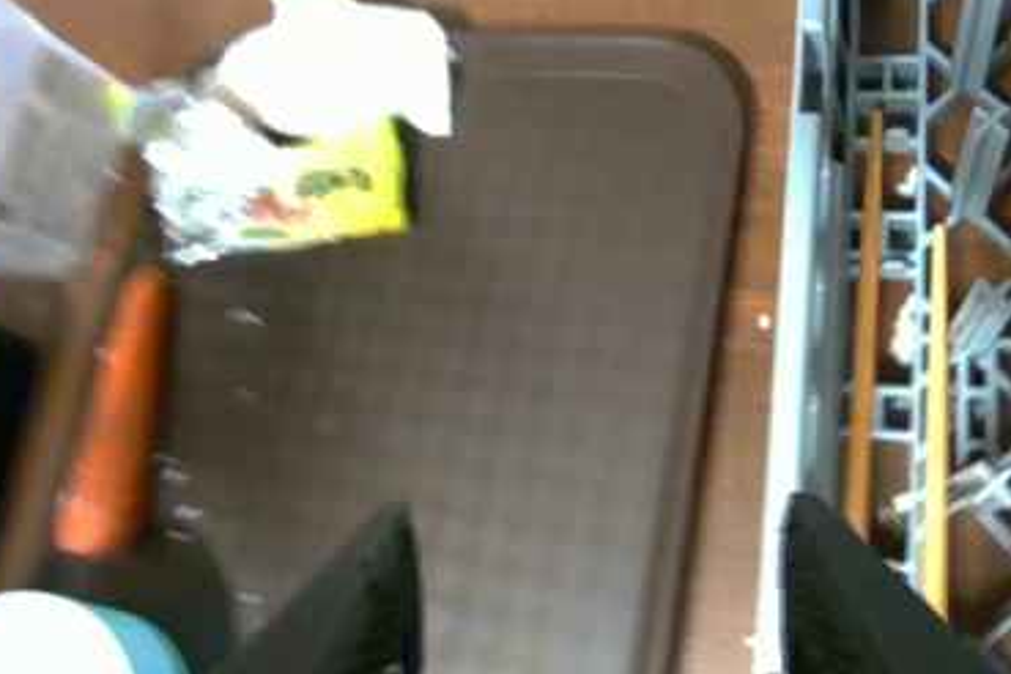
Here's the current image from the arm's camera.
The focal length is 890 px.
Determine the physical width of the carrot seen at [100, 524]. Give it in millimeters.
31 millimeters
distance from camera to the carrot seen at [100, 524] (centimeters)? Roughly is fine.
38 centimeters
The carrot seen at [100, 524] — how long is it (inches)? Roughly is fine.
5 inches
